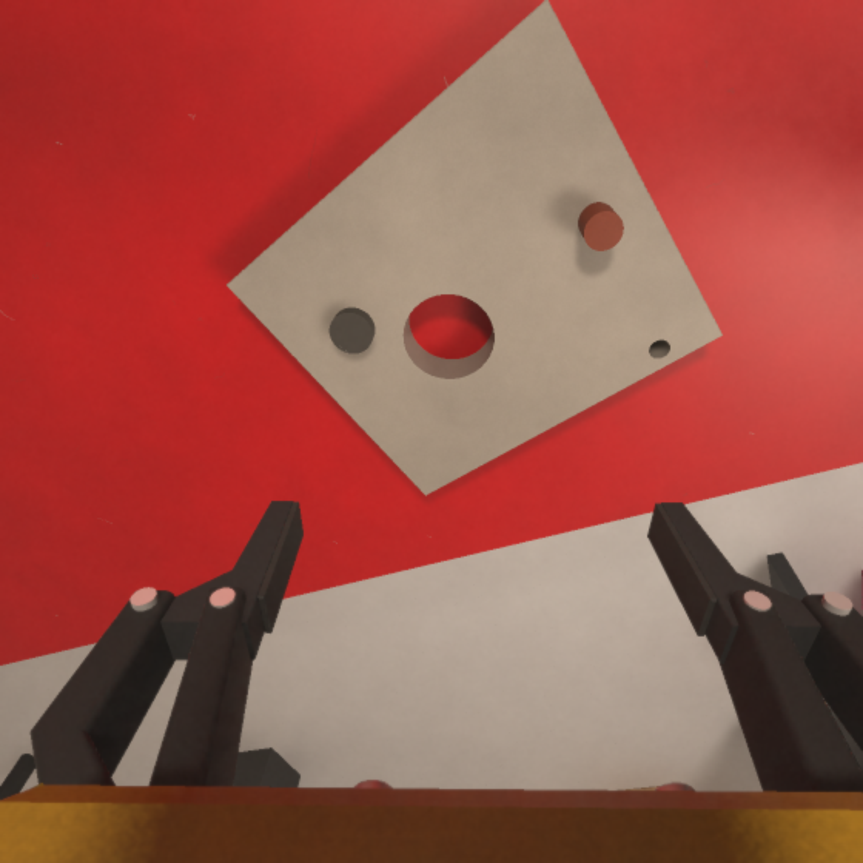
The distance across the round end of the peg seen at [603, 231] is 16 mm.
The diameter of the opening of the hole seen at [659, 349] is 10 mm.
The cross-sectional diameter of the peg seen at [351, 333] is 23 mm.
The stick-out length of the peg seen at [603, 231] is 19 mm.
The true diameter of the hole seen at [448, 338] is 47 mm.
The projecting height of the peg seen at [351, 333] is 7 mm.
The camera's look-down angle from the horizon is 56 deg.
